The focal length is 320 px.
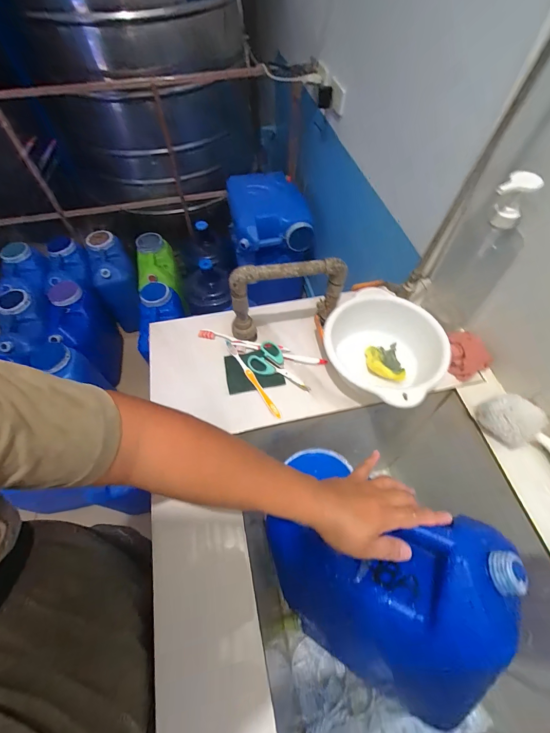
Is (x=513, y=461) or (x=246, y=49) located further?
(x=246, y=49)

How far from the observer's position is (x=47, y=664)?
258 mm

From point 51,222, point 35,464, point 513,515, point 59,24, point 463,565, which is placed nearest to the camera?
point 35,464

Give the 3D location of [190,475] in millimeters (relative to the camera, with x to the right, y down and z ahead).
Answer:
(-84, 110, 320)

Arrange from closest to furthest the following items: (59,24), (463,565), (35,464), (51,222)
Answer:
(35,464) < (463,565) < (59,24) < (51,222)

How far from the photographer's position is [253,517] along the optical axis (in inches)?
30.79

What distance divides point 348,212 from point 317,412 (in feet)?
4.73

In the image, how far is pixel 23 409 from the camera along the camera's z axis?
238mm

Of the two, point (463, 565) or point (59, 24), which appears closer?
point (463, 565)

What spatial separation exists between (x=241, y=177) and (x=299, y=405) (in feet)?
4.34

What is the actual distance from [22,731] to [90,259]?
163.9cm

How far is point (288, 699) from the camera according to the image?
64.7 cm

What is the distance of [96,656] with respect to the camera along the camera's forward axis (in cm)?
31.1

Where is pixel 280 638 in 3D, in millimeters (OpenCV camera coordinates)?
(14, 597, 699)

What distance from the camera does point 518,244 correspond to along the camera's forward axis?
468mm

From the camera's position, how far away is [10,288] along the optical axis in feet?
4.41

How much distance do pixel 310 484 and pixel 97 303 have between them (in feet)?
5.16

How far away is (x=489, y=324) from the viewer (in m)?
0.55

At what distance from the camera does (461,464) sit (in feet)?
2.39

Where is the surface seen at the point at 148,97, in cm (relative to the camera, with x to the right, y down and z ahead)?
(-47.2, -101.1, 119.1)

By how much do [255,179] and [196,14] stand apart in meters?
0.55

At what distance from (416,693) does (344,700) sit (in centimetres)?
29.5

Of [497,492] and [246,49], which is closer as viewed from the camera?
[497,492]
